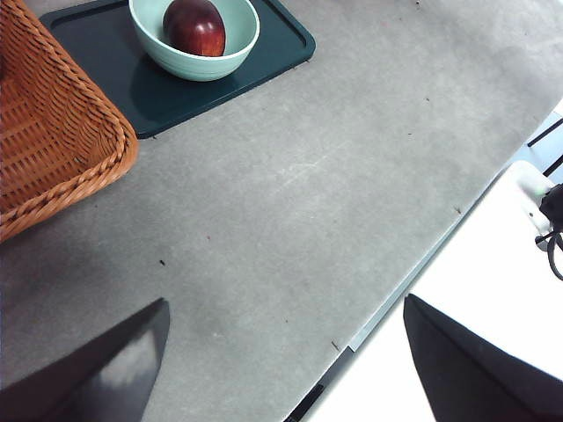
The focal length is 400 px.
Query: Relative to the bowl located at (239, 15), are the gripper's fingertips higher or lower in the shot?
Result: lower
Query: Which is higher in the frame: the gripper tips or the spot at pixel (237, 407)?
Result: the gripper tips
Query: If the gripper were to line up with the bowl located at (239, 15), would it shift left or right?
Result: left
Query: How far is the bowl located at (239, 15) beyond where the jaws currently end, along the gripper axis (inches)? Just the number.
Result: 13.9
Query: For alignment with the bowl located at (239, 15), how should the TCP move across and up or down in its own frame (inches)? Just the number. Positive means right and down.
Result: (-2.0, -4.6)
